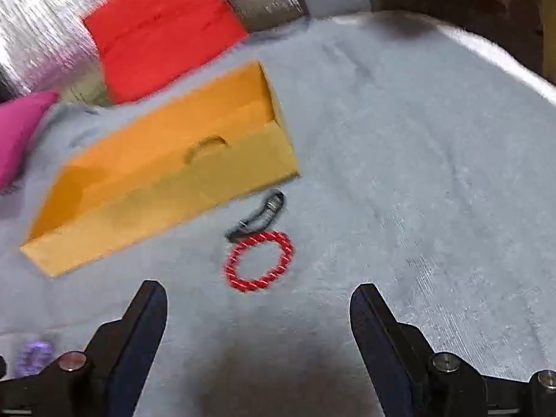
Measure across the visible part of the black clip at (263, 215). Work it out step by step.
True span ≈ 6.6 cm
Edges: (233, 242), (285, 196)
Apparent span = √((285 - 233)² + (242 - 196)²) = 69 px
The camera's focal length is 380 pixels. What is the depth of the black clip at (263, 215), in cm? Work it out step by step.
Distance from the camera = focal length × true span / apparent span = 380 × 6.6 / 69 = 36.3 cm
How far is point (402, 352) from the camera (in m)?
0.08
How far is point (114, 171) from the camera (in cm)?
58.3
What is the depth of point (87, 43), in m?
1.03
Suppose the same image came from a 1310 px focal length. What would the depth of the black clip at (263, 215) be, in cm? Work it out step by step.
Distance from the camera = focal length × true span / apparent span = 1310 × 6.6 / 69 = 125.3 cm
